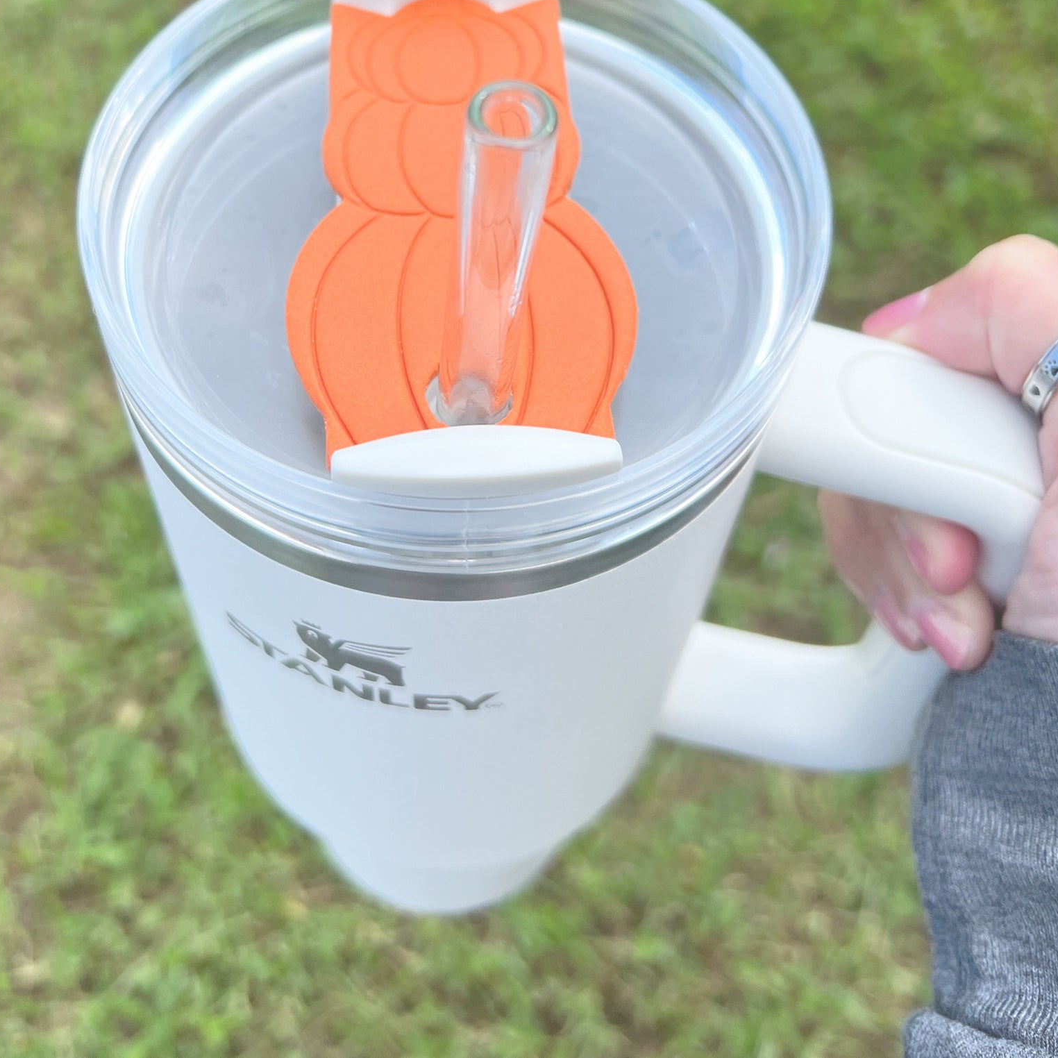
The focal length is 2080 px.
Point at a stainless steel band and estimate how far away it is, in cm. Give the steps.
Position in the image: (409, 576)
Endpoints: (178, 489), (696, 516)
Size in the image = √((696 − 178)² + (516 − 489)²) = 519 px
True size ≈ 7.0 cm
Distance from the camera = focal length × true size ÷ size in the image = 2080 × 7.0 ÷ 519 = 28.1 cm
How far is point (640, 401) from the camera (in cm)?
29.7
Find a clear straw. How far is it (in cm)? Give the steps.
Position in the image: (493, 248)
Endpoints: (466, 423), (518, 82)
Size in the image = √((518 − 466)² + (423 − 82)²) = 345 px
True size ≈ 4.3 cm
Distance from the camera = focal length × true size ÷ size in the image = 2080 × 4.3 ÷ 345 = 25.9 cm
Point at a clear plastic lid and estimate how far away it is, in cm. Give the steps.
Position in the image: (262, 195)
Endpoints: (84, 265), (825, 249)
Size in the image = √((825 − 84)² + (265 − 249)²) = 741 px
True size ≈ 11.0 cm
Distance from the camera = focal length × true size ÷ size in the image = 2080 × 11.0 ÷ 741 = 30.9 cm
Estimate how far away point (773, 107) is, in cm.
31.0
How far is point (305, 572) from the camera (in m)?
0.283
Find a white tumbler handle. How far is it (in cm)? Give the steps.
Position in the image: (883, 461)
Endpoints: (769, 757), (947, 368)
Size in the image = √((947 − 769)² + (757 − 368)²) = 428 px
True size ≈ 6.3 cm
Distance from the camera = focal length × true size ÷ size in the image = 2080 × 6.3 ÷ 428 = 30.6 cm
